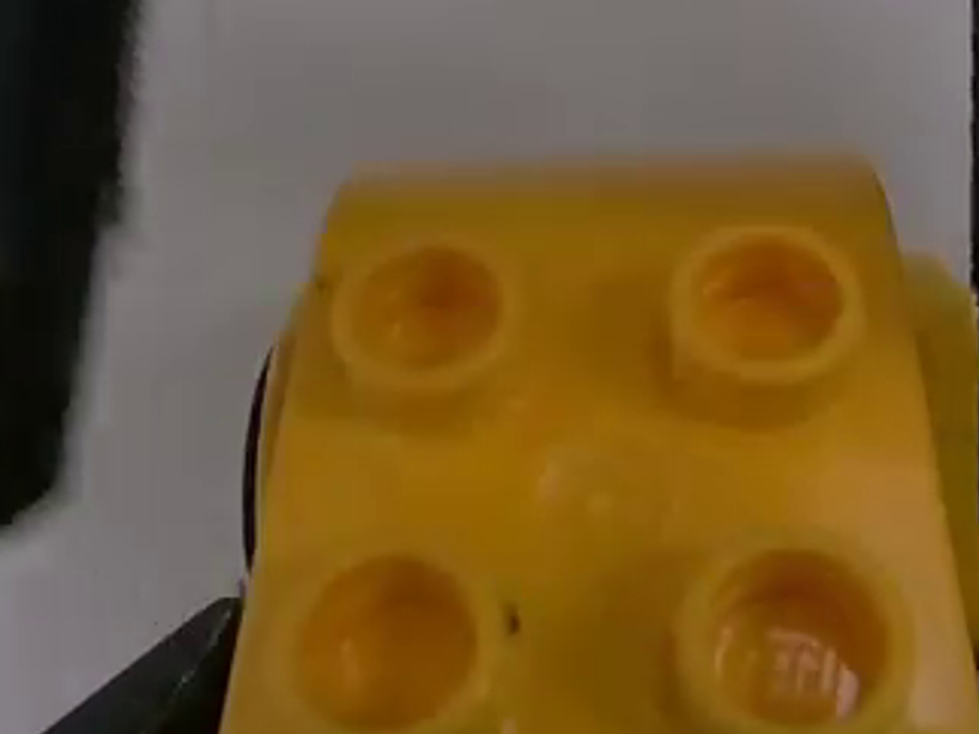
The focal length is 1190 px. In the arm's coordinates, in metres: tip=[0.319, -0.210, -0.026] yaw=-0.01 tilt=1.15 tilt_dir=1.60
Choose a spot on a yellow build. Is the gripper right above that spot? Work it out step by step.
Yellow build: at (589, 505)
Where the gripper would land: (626, 674)
Offset right in the image ~ 0.002 m
Offset up in the image ~ -0.006 m (as if seen from straight overhead; perspective puts the point's pixel above the landing spot)
Image right, in the arm's axes = (cos(yaw), sin(yaw)) = (cos(-0.01), sin(-0.01)) = (1.000, -0.010)
Image up, in the arm's axes = (-sin(yaw), cos(yaw)) = (0.010, 1.000)
Move = offset right * image right + offset up * image up = 0.002 * (1.000, -0.010) + (-0.006) * (0.010, 1.000) = (0.002, -0.006) m
Goal = tip + move = (0.319, -0.210) + (0.002, -0.006) = (0.321, -0.216) m
Length of the move = sqrt(0.002**2 + (-0.006)**2) = 0.006 m
Lined up (within 0.02 m)? 0.006 < 0.02, so yes
